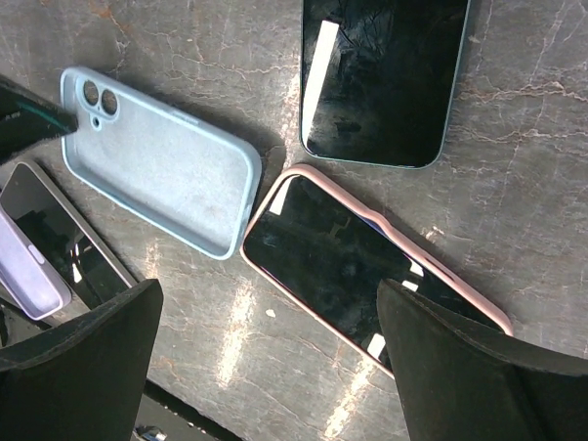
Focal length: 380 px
The pink-cased phone at pixel <410, 249> lies to the gripper's right.
Relative to the gripper, the lilac phone case at pixel <28, 278> is on the left.
Comparing distances from the fingertips to the dark phone at pixel <328, 256> and to the black phone at pixel <380, 59>, the shorter one belongs to the dark phone.
